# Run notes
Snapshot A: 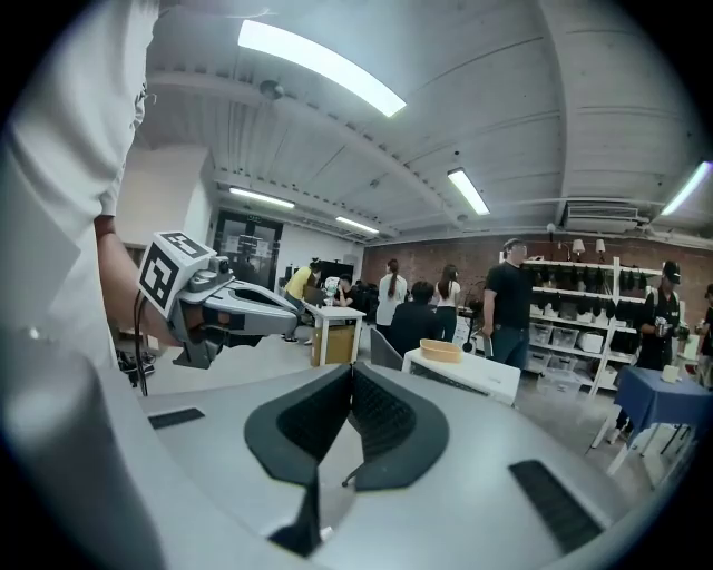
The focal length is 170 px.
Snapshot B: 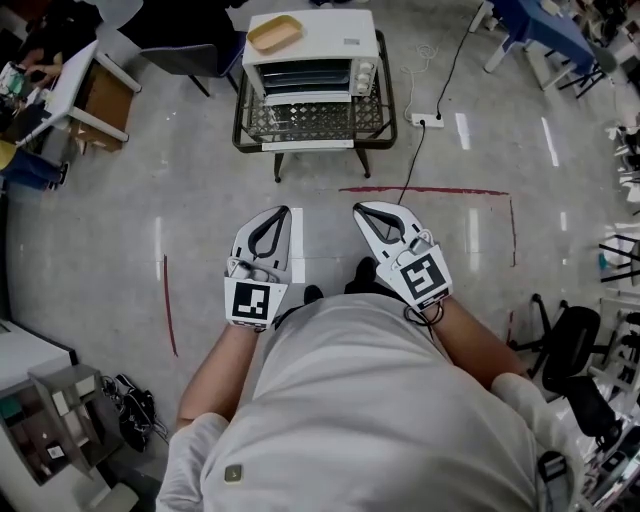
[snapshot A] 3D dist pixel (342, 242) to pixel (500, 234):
4.78 m
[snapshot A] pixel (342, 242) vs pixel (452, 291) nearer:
pixel (452, 291)
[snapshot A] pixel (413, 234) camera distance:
4.78 m
